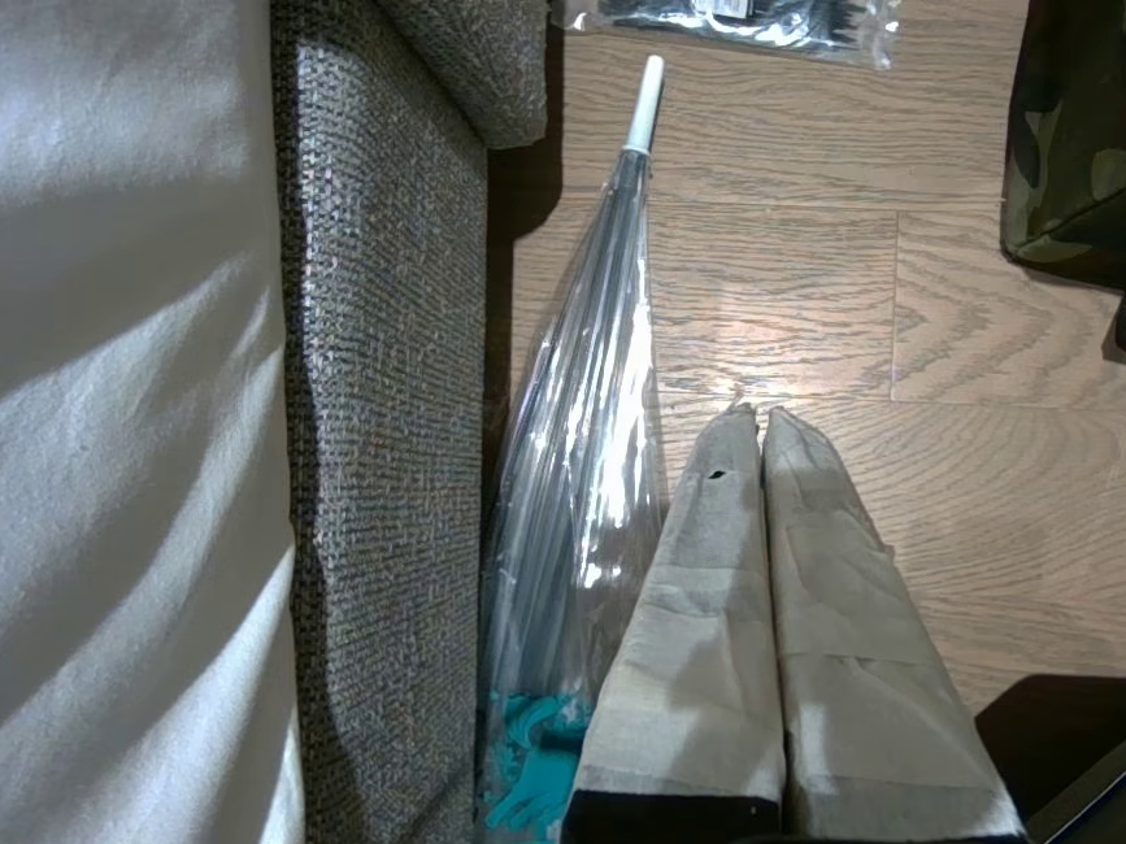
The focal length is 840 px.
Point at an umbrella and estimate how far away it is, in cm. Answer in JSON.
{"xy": [575, 514], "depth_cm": 52.1}
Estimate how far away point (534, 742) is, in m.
0.51
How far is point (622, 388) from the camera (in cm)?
54.8
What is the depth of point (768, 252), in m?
0.58
